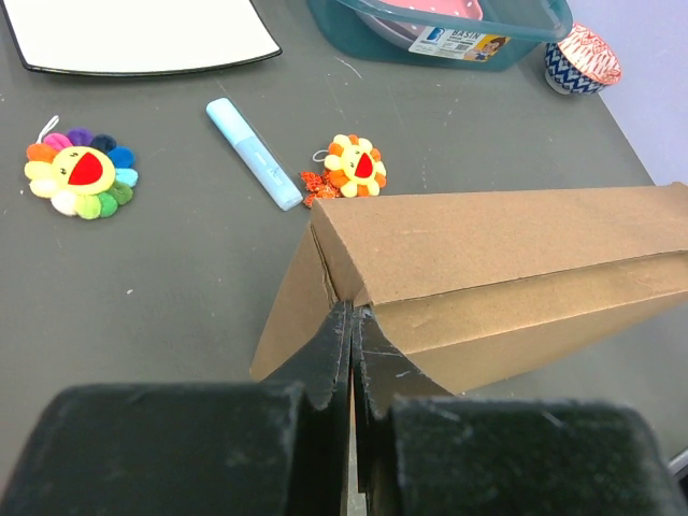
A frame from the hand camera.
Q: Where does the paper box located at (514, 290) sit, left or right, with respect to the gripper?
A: right
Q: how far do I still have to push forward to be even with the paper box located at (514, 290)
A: 0.025 meters
